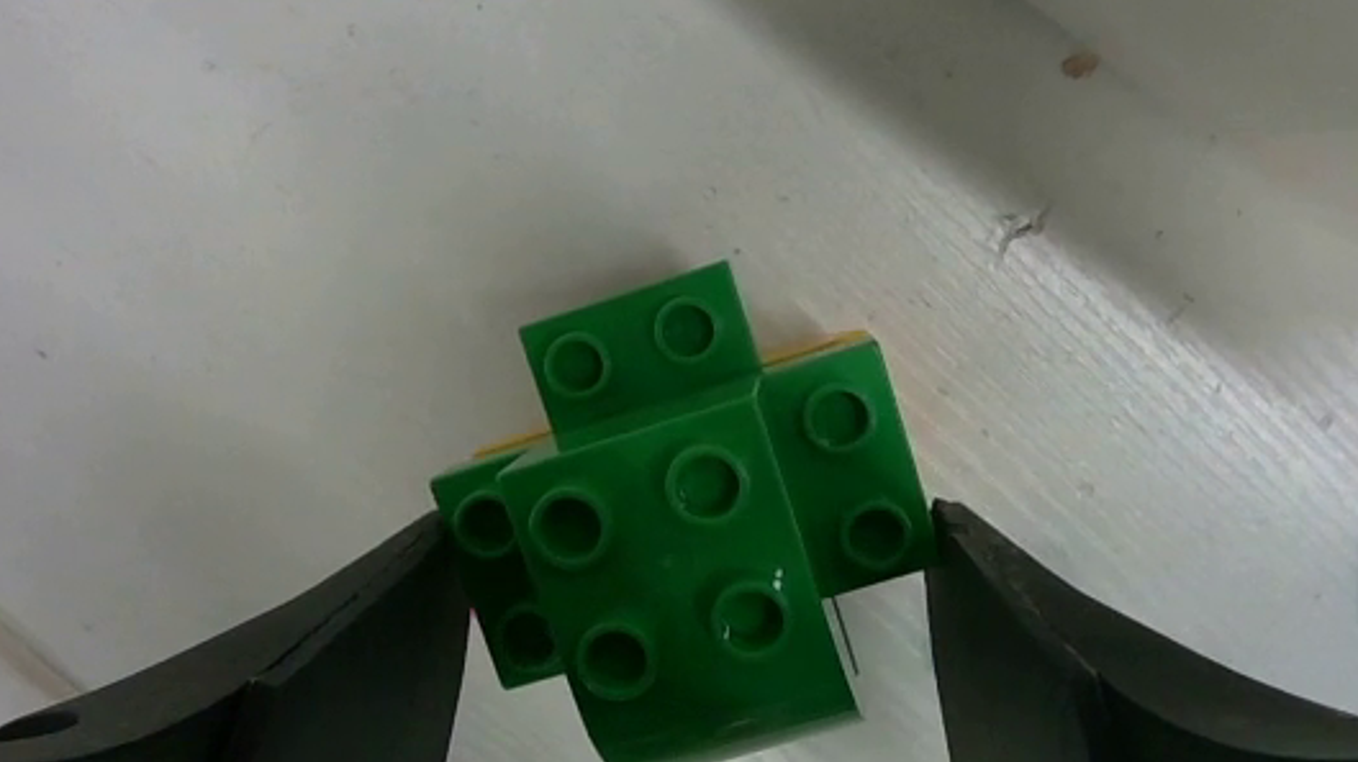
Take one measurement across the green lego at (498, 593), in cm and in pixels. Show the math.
True span ≈ 3.1 cm
Endpoints: (473, 461), (517, 686)
Span in the image = √((517 - 473)² + (686 - 461)²) = 229 px
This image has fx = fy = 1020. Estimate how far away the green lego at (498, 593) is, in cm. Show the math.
Depth = focal length × true span / span in the image = 1020 × 3.1 / 229 = 13.8 cm
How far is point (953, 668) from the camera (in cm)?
12.8
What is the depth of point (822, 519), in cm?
13.1
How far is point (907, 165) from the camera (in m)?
0.165
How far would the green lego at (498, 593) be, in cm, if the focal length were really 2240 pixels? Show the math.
Depth = focal length × true span / span in the image = 2240 × 3.1 / 229 = 30.3 cm
